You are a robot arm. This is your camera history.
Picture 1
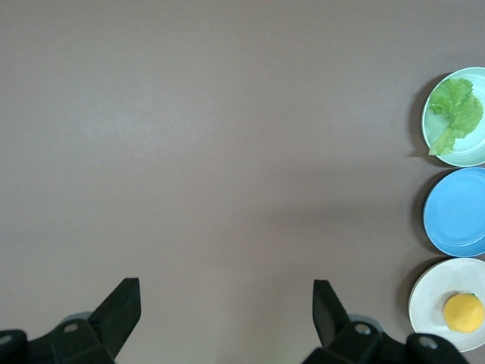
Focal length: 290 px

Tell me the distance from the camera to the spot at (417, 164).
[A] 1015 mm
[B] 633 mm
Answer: B
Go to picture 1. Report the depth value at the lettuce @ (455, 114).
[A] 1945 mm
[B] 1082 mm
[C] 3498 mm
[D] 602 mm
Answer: D
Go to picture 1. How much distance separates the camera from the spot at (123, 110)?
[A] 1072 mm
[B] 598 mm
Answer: B
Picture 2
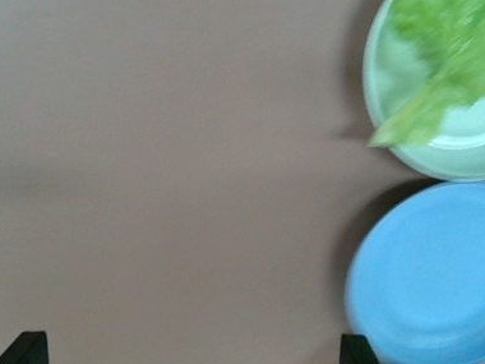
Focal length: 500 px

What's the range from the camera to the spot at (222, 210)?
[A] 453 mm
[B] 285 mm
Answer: A
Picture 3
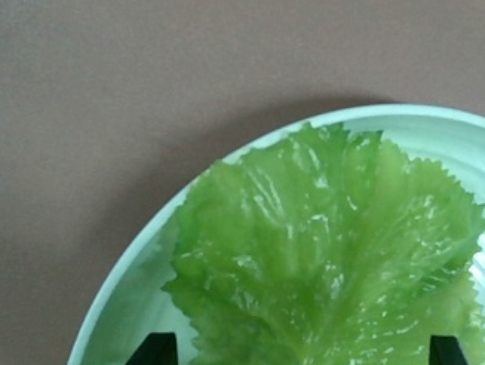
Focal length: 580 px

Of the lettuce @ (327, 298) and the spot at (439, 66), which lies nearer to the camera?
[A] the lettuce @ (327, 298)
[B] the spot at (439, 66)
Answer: A
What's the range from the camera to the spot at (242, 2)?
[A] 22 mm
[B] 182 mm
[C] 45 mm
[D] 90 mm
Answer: B
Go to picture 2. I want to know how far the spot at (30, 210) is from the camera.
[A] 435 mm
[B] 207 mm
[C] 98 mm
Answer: A
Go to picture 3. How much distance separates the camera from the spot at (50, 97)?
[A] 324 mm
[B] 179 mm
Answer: B
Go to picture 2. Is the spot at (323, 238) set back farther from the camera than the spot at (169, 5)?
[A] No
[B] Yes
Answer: B
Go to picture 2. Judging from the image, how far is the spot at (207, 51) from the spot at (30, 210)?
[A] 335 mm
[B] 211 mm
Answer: B
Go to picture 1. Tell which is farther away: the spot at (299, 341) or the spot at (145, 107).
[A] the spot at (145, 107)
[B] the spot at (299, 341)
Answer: B
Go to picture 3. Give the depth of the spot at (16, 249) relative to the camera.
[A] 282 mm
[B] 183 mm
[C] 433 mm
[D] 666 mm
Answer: B
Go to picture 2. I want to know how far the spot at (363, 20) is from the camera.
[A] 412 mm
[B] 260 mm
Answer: A
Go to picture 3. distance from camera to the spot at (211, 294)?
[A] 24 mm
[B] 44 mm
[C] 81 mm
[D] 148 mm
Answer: D
